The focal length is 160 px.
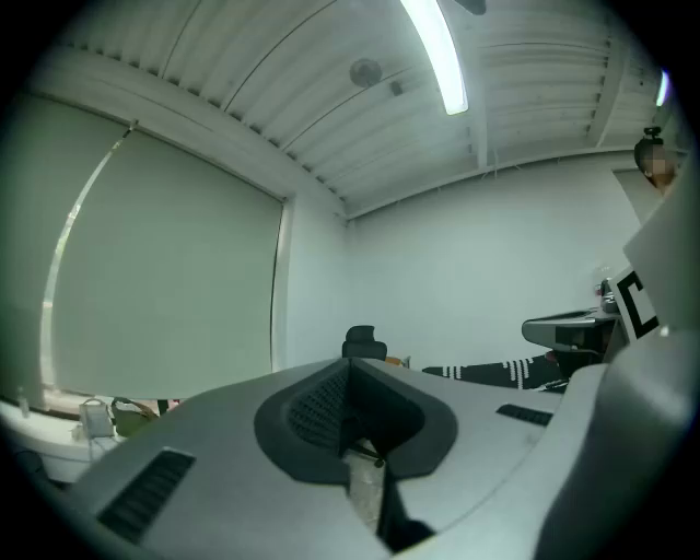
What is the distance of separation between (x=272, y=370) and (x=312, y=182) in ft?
7.87

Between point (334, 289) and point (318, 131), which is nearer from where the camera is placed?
point (318, 131)

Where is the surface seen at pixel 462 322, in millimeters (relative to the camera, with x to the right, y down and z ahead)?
(1329, 516, 1744)

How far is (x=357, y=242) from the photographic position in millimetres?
2803

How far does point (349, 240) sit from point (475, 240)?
1935 mm

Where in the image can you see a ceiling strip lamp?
[438, 61]

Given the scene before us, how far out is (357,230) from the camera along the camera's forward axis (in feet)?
9.41

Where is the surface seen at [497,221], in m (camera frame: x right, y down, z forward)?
(1.925, -0.770, 1.704)

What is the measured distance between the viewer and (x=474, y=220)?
1875mm

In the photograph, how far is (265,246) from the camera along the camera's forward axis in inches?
67.27

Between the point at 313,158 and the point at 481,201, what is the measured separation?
237.3cm

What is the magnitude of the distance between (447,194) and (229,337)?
3.26 meters

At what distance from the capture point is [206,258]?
116.1 cm

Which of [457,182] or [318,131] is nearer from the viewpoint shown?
[318,131]

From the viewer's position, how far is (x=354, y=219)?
290.5cm

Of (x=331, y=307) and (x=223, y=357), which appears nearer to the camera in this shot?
(x=223, y=357)

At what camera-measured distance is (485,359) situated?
1500mm

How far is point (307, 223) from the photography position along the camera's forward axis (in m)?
2.01
